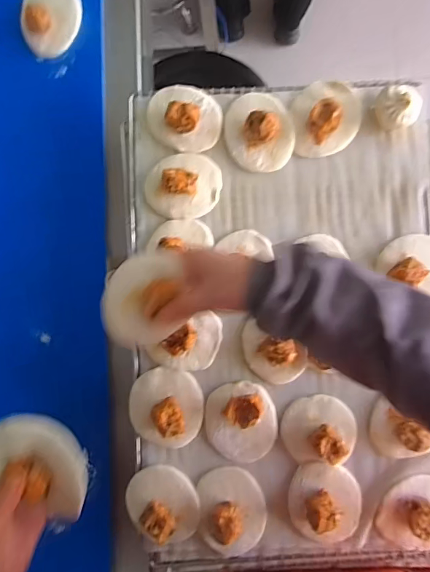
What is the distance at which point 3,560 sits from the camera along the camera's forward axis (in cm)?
34.6

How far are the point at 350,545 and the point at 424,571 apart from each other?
10.0cm

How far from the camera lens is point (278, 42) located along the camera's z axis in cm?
146.8

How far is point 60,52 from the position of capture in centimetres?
60.6

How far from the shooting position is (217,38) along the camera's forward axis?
46.86 inches

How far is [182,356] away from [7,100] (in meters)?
0.457

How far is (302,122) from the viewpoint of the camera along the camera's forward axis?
1.759 feet

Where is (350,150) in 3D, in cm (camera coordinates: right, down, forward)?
(17.7, -17.8, 53.1)

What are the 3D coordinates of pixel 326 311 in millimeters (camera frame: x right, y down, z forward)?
(90, 20, 329)

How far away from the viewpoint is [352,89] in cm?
54.2

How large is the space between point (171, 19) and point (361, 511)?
5.096 ft

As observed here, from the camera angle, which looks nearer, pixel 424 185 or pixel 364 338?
pixel 364 338

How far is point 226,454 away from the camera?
51.0 cm

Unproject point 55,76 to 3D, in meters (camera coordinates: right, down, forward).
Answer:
(-0.236, -0.312, 0.603)

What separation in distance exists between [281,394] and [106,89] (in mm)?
500

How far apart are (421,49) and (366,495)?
1.667 meters

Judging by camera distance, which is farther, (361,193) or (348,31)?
(348,31)

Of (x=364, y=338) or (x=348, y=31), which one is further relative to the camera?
(x=348, y=31)

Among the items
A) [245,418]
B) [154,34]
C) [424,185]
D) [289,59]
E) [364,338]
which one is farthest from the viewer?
[289,59]

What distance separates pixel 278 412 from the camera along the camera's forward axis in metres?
0.519

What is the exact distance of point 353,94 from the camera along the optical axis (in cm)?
54.0

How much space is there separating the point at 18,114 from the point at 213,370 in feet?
1.545

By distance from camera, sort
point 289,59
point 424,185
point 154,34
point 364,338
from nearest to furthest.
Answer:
point 364,338 < point 424,185 < point 154,34 < point 289,59
